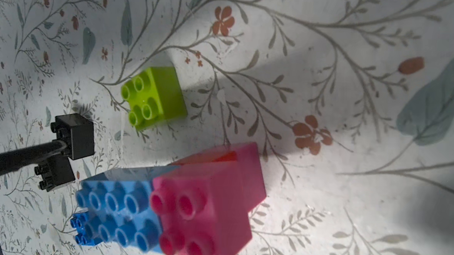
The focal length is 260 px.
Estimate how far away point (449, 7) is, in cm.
9.1
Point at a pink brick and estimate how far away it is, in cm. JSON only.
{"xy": [199, 203], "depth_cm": 9.2}
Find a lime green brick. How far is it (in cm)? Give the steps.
Location: (153, 94)
Opposite edges: (144, 70), (160, 121)
Size in the image = √((160 - 144)² + (121 - 70)²) = 53 px
Real size ≈ 3.1 cm
Depth = focal length × real size / size in the image = 260 × 3.1 / 53 = 15.2 cm
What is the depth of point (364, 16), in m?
0.105
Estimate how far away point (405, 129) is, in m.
0.105
